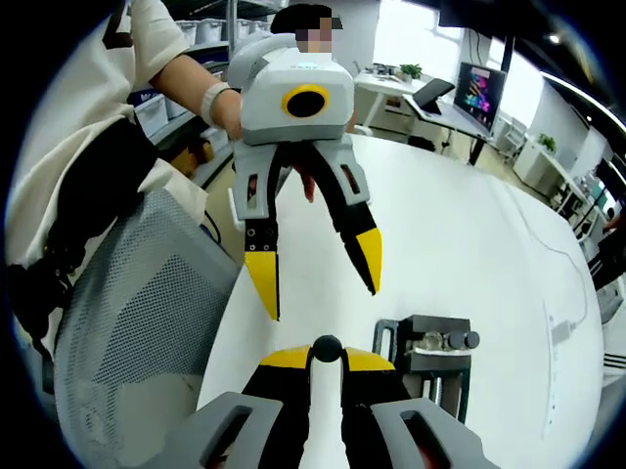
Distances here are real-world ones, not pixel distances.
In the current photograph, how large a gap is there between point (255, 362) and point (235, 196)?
0.177 metres

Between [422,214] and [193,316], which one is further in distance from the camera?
[422,214]

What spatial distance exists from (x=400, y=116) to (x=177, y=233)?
3968mm

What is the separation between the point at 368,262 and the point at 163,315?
0.232 m

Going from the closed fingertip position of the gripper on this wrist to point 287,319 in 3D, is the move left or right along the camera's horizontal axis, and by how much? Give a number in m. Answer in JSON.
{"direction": "left", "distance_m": 0.046}

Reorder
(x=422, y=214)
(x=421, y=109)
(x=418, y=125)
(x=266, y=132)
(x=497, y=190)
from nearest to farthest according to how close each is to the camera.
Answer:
1. (x=266, y=132)
2. (x=422, y=214)
3. (x=497, y=190)
4. (x=421, y=109)
5. (x=418, y=125)

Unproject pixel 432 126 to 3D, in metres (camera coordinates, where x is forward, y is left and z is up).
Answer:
(2.162, -1.484, 1.637)

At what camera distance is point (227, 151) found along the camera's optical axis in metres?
1.635

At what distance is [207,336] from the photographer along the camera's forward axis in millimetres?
231

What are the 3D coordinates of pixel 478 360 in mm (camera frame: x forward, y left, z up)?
(189, -210, -152)

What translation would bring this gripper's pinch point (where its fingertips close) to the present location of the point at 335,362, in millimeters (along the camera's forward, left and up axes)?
(75, -9, -64)

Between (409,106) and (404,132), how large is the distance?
2.392m

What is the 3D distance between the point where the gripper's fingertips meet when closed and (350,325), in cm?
11.0

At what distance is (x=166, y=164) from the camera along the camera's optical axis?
191 millimetres

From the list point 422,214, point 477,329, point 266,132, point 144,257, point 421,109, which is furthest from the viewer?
point 421,109

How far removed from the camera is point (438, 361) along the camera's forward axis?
0.160m

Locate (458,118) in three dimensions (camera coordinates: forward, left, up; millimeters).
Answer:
(505, -474, 452)

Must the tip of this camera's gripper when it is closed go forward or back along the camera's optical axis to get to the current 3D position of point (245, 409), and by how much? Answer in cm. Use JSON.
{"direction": "back", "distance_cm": 7.8}

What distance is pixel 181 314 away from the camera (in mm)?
202

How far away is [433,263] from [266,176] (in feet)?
0.866

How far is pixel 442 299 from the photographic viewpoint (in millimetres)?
246

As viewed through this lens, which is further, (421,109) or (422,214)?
(421,109)

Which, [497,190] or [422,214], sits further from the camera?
[497,190]

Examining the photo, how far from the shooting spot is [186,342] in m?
0.201

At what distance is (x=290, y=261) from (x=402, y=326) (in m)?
0.165

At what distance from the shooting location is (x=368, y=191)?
0.156 meters

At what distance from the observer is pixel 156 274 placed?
0.586ft
